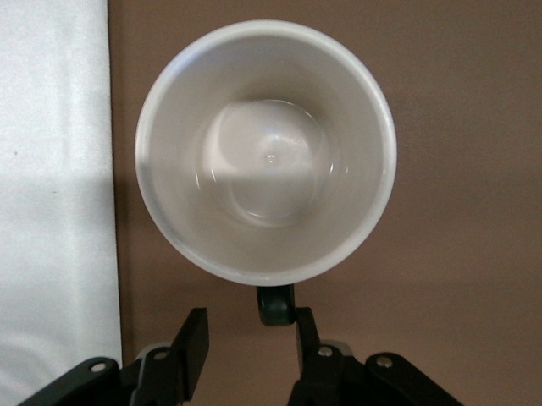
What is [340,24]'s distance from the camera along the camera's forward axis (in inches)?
7.60

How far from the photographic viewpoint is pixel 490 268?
0.685 feet

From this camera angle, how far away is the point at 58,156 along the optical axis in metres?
0.208

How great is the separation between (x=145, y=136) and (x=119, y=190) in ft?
0.340

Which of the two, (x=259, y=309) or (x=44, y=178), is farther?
(x=44, y=178)

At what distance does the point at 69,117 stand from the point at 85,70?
0.101ft

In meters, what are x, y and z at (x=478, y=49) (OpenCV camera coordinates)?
(0.122, -0.092, 0.192)

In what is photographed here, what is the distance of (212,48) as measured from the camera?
4.56 inches

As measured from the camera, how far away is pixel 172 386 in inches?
3.60

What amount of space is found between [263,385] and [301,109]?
185 mm

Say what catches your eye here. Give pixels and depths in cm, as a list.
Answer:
- small black handle (275, 305): 15.4 cm

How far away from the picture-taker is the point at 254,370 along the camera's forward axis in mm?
223

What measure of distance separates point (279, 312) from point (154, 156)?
0.293 feet

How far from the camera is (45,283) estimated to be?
219 millimetres

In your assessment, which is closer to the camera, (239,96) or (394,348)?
(239,96)

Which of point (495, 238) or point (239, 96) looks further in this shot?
point (495, 238)

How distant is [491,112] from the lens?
19.7 centimetres

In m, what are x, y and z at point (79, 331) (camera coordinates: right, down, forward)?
(-0.133, 0.087, 0.222)
